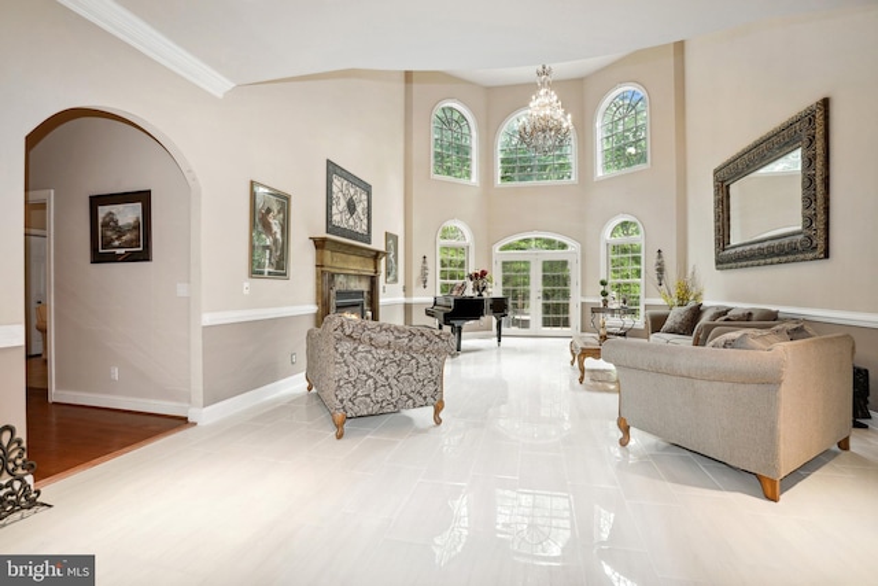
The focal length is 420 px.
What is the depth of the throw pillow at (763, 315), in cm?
423.8
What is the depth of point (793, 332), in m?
2.764
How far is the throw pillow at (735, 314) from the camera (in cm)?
442.6
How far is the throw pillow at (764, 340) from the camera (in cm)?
232.4
